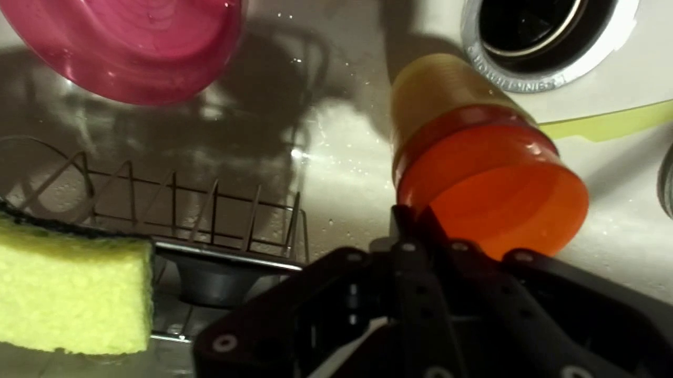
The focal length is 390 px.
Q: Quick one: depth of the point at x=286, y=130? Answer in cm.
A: about 28.8 centimeters
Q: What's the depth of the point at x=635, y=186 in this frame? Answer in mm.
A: about 323 millimeters
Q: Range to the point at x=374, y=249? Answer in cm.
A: about 13.6 centimeters
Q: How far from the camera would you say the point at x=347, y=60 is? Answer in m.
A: about 0.265 meters
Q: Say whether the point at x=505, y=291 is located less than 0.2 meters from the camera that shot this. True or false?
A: true
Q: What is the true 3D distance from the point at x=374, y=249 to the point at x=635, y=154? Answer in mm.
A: about 287 millimeters
